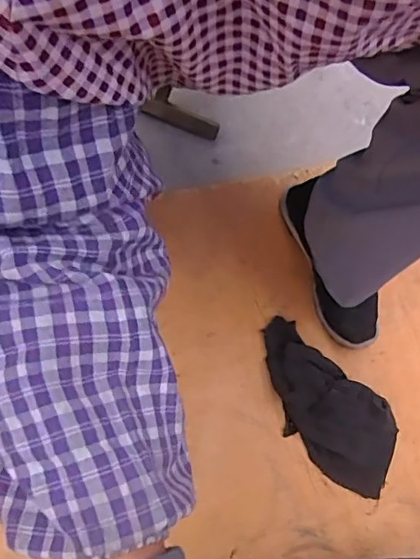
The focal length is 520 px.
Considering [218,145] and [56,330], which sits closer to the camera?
[56,330]

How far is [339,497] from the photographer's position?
2.147ft

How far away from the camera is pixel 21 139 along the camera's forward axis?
24.1 centimetres

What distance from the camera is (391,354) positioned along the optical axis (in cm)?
74.7

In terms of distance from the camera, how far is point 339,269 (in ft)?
2.144

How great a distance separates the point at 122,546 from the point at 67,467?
0.149 feet

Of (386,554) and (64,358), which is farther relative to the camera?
(386,554)

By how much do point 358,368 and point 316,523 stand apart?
0.223 metres

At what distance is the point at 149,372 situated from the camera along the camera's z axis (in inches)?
11.18

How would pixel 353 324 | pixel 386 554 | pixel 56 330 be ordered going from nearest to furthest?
1. pixel 56 330
2. pixel 386 554
3. pixel 353 324

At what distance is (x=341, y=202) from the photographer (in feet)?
2.064

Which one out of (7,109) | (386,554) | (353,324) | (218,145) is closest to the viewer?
(7,109)

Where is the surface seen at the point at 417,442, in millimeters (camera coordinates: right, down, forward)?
(295, 232, 710)

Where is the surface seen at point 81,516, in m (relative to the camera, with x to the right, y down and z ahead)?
(-0.060, 0.111, 0.242)

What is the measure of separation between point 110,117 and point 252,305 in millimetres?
497

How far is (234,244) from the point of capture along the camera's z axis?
0.767 meters

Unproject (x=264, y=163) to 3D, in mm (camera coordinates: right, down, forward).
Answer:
(87, -184, 845)

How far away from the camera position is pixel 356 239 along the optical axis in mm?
621

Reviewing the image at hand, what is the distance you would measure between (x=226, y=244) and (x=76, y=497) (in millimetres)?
548

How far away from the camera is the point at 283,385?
26.07 inches

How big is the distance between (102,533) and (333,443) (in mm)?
484

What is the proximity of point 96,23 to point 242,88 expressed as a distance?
95 mm
